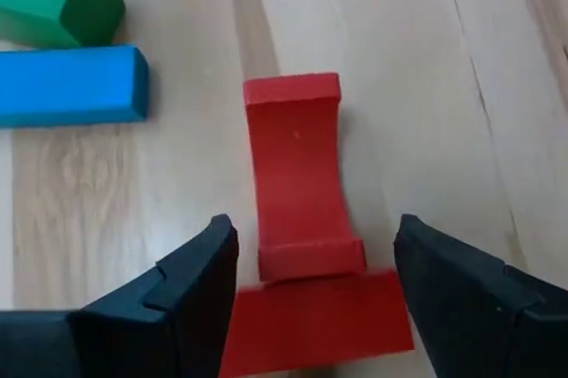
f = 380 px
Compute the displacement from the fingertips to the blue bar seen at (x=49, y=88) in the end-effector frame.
9.0 cm to the left, then 3.7 cm up, then 3.5 cm forward
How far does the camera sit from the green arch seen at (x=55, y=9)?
12.1 cm
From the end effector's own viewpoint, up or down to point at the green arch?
up
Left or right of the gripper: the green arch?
left
